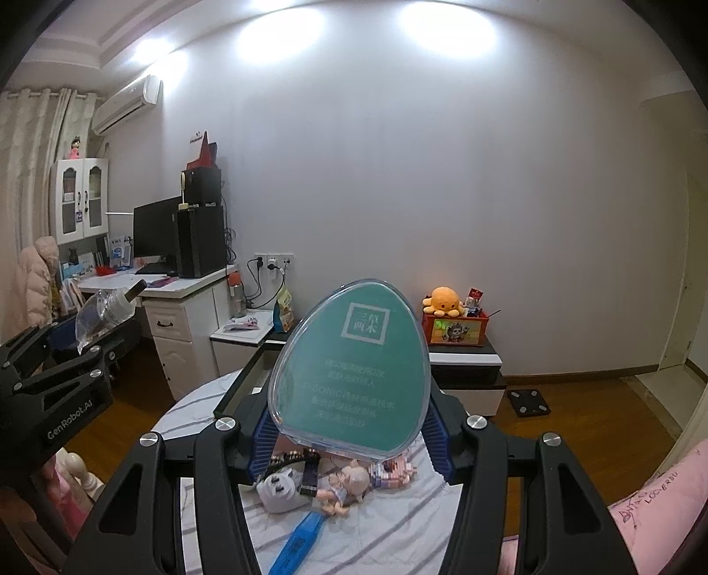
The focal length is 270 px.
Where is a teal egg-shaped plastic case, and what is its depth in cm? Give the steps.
Location: (352, 376)
Edges: (284, 346), (430, 389)
Size in pixels = sqrt((430 - 284)^2 + (389 - 346)^2) = 152 px
Real size: about 5.3 cm
Depth = focal length * real size / size in pixels = 270 * 5.3 / 152 = 9.4 cm
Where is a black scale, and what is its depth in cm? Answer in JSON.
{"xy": [529, 400], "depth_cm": 134.3}
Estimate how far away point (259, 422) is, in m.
0.079
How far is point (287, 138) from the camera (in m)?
1.272
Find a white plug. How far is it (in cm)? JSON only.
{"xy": [278, 486], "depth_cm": 24.9}
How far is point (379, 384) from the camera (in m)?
0.086
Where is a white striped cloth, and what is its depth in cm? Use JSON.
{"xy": [398, 530], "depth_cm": 22.8}
